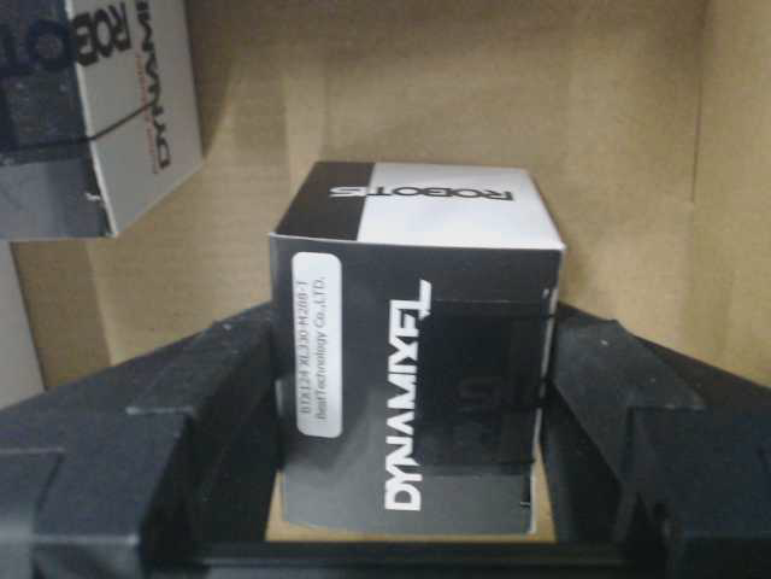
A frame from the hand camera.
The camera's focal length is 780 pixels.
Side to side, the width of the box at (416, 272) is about 0.04 m.
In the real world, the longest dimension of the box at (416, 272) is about 0.08 m.
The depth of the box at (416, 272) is 0.12 m.
